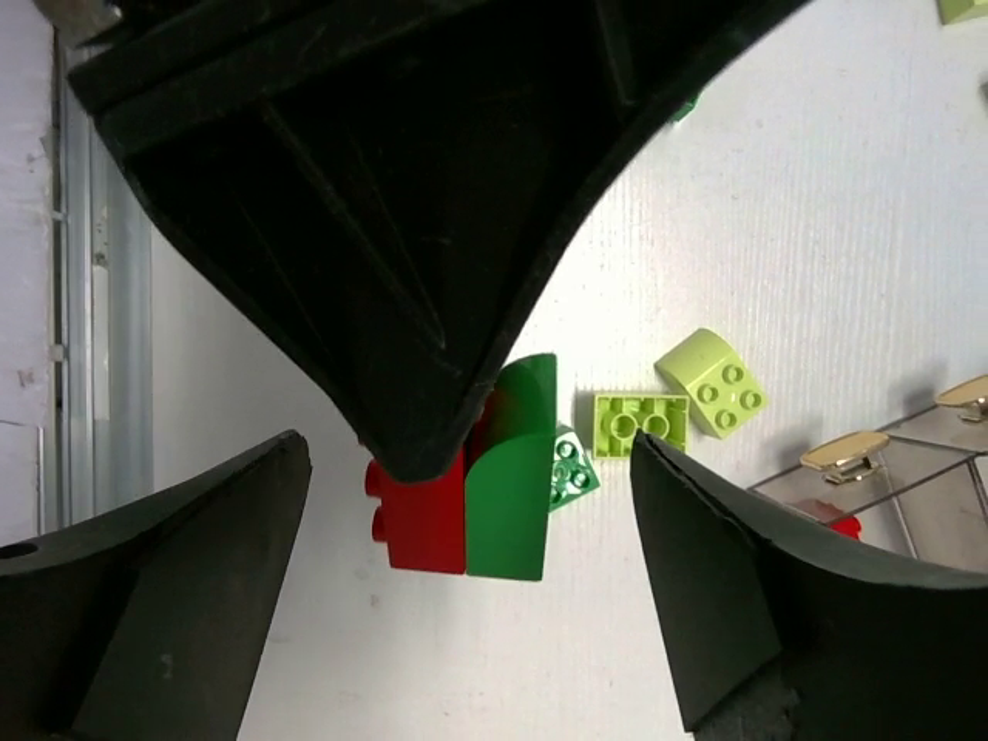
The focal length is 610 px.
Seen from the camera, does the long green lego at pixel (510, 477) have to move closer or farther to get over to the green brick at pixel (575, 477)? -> Farther.
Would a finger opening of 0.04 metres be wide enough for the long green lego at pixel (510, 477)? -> Yep.
